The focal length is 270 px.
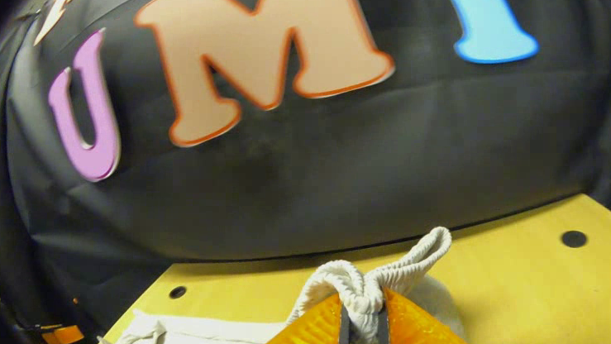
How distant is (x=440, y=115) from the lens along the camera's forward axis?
1.251ft

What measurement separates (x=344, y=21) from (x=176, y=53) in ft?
0.977

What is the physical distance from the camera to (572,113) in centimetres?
31.8

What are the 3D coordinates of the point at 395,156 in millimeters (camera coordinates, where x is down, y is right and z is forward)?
(-30, 149, 421)

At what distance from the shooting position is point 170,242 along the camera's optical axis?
60.1 centimetres

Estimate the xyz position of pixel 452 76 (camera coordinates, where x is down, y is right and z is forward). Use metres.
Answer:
(-0.181, 0.230, 0.356)

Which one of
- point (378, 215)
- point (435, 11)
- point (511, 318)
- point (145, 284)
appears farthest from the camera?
point (145, 284)

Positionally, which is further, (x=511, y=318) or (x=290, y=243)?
(x=290, y=243)

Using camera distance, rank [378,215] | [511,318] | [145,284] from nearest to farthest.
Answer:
[511,318]
[378,215]
[145,284]

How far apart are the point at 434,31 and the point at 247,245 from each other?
1.958 feet

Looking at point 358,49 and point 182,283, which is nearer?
point 358,49

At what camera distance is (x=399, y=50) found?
0.360 meters

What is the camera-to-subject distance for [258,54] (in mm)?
392

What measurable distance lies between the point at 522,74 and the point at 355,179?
38.7 cm

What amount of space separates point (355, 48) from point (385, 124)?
0.492 feet

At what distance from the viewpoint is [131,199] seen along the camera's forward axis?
0.566 meters

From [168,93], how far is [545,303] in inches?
29.54

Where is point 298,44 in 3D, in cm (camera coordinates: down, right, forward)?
(-22.9, -2.0, 37.8)

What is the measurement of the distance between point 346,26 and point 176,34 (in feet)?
0.986

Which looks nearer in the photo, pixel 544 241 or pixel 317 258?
pixel 544 241

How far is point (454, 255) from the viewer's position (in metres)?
0.415

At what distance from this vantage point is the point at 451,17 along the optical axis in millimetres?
318

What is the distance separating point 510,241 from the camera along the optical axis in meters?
0.381
